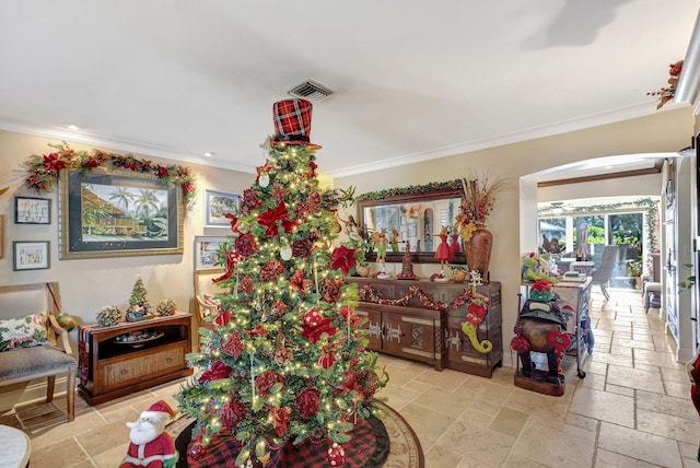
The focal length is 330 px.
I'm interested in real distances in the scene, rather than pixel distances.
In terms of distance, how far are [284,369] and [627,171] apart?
719 cm

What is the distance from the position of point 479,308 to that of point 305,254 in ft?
6.89

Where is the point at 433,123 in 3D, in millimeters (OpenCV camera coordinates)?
(794, -1053, 3141)

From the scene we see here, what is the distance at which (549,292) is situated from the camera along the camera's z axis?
3.20 m

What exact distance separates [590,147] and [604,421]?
7.72ft

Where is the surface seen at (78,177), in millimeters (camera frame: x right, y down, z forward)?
(-2700, -559, 3289)

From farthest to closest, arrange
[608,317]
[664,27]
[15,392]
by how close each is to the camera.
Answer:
[608,317], [15,392], [664,27]

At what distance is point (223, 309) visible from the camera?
2.00 meters

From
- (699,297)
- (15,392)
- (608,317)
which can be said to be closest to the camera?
(699,297)

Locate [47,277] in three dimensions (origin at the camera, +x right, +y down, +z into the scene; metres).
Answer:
(-2.85, 0.41, 3.12)

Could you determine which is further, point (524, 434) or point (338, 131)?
point (338, 131)

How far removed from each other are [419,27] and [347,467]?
249cm

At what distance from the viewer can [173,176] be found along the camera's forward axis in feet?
13.0

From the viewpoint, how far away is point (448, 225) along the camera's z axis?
4031mm

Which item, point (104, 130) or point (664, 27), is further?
point (104, 130)

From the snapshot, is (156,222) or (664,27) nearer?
(664,27)

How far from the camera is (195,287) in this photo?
4184mm

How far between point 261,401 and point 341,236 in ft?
11.6

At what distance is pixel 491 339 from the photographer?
134 inches

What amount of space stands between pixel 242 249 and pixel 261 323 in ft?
1.48

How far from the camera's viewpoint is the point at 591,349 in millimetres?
3969

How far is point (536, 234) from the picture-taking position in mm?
4297

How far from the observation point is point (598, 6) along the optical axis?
160cm
